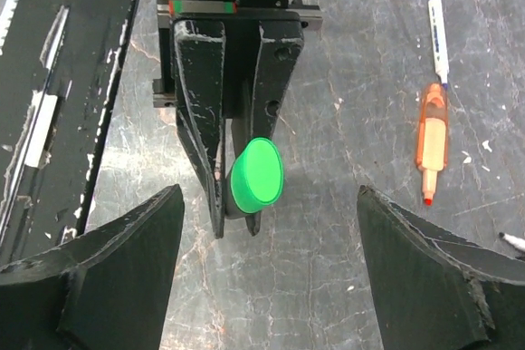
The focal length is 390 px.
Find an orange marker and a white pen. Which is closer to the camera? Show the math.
Orange marker: pixel (434, 121), depth ~ 35.4 cm
White pen: pixel (434, 2), depth ~ 40.8 cm
Comparison: 35.4 < 40.8
Closer to the camera: orange marker
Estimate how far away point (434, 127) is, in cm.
35.2
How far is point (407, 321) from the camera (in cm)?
9.2
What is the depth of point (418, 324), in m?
0.085
